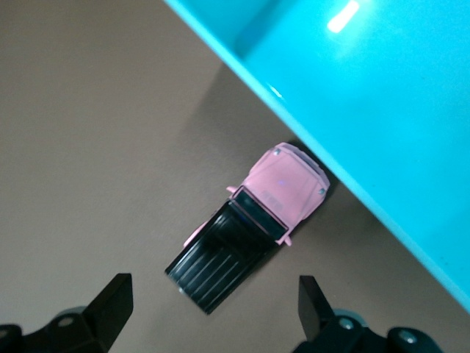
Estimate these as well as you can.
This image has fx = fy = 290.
How far is the toy at pixel (254, 225) displaced sideways from the gripper fingers, in cm? Just the number. Count left as positive.
=> -2.2
if the hand moves 5.1 centimeters straight ahead, does it still fall short of the toy at pixel (254, 225)
=> no
To aim at the toy at pixel (254, 225), must I shift up or down in what my camera sees?
=> up
